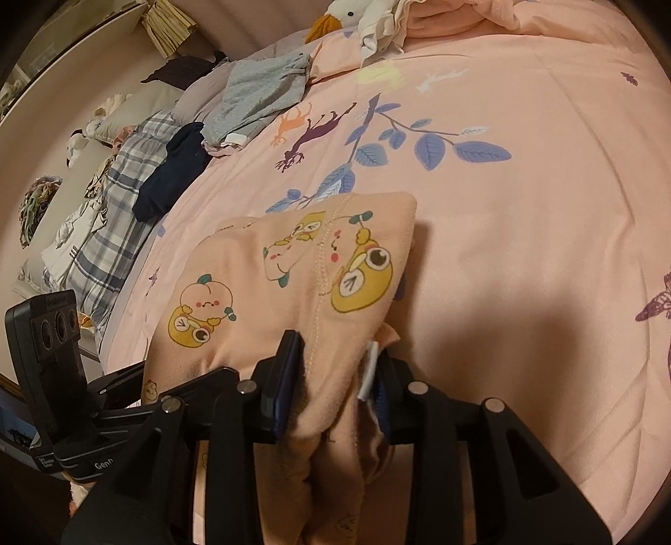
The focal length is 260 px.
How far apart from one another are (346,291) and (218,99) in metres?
0.881

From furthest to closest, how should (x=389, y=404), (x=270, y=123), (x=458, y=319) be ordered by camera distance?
(x=270, y=123) → (x=458, y=319) → (x=389, y=404)

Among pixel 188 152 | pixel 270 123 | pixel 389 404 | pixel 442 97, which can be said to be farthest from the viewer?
pixel 188 152

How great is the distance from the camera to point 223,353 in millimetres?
143

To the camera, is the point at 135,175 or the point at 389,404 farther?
the point at 135,175

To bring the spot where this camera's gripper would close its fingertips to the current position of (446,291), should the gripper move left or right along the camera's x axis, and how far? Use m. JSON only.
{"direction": "right", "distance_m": 0.049}

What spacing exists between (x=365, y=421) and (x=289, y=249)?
3.62 inches

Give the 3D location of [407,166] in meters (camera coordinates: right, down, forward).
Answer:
(0.051, -0.077, 0.168)

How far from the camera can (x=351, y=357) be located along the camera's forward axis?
3.47 inches

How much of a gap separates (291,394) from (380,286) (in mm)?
51

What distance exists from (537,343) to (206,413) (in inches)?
4.93

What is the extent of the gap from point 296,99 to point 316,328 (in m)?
0.463

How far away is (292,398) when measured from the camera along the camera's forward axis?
0.085 meters

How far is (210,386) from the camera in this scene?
0.128 m

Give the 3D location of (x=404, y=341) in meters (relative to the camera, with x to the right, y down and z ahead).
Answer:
(0.031, 0.030, 0.112)

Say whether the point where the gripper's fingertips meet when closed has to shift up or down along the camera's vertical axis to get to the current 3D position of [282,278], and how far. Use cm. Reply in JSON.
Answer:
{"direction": "up", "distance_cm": 3.5}

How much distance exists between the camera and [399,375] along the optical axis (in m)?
0.086

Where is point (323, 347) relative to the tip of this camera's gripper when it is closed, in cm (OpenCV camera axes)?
(-0.6, -0.9, -3.4)

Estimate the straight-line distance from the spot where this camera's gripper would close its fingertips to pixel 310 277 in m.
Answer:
0.040

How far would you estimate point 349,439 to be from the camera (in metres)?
0.085

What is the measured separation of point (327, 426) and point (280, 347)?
0.037 metres

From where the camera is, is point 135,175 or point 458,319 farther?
point 135,175

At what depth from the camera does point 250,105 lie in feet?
1.362

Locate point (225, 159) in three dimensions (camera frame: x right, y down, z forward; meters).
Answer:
(-0.219, -0.225, 0.438)

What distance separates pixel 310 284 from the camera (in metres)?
0.114

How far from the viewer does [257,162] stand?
1.076ft

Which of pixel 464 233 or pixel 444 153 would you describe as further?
pixel 444 153
